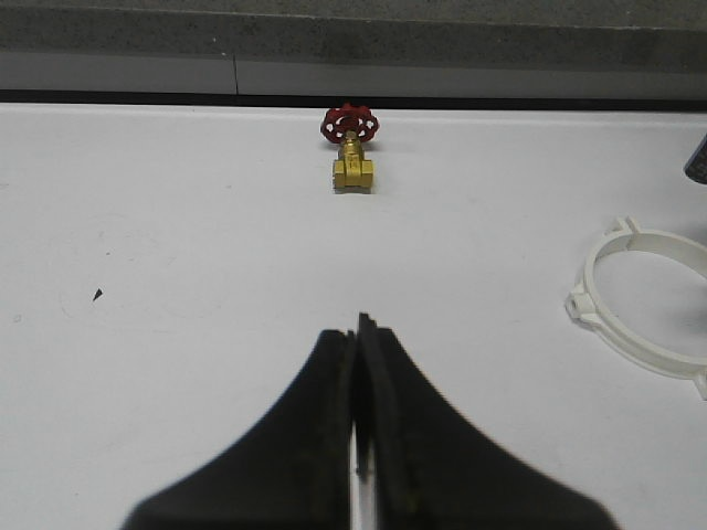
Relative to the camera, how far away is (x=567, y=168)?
1.678 feet

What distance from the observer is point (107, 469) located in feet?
1.012

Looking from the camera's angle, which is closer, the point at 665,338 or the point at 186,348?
the point at 186,348

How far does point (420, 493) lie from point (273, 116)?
0.506 m

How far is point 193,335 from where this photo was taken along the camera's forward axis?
0.369m

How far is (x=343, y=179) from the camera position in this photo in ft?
1.520

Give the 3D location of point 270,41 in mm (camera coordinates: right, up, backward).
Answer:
(-76, 179, -490)

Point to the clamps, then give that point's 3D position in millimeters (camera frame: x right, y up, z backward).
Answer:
(635,320), at (205, -59, -399)

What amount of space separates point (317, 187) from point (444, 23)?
18.4 cm

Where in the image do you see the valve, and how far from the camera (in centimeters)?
[351, 149], 47.2 centimeters

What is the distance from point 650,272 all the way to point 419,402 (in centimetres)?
40.9

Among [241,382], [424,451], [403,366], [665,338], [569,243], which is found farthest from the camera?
[569,243]

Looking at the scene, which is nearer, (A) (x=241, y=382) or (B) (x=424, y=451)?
(B) (x=424, y=451)

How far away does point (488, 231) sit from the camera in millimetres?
452

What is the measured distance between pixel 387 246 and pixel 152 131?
9.90 inches

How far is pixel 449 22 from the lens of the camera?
0.484m

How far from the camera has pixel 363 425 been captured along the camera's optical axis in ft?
0.346

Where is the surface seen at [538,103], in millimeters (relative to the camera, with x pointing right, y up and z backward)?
(194, 145, -574)

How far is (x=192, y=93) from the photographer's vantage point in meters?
0.543
